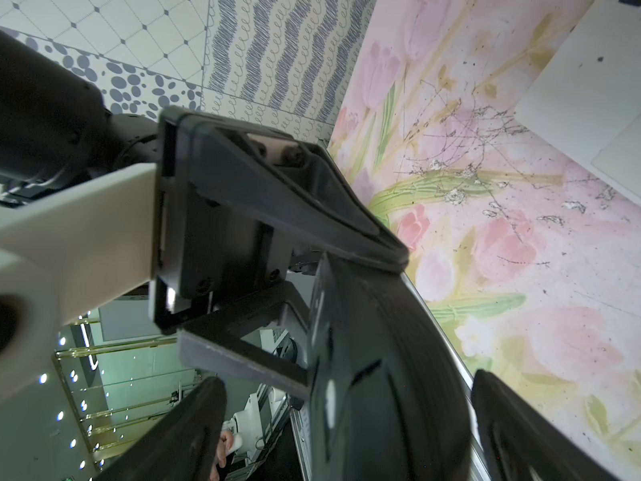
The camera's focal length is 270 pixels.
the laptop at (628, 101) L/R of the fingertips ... right
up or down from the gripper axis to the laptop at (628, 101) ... up
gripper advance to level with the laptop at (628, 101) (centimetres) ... 15.6
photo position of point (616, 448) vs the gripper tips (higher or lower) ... lower
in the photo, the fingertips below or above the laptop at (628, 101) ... below
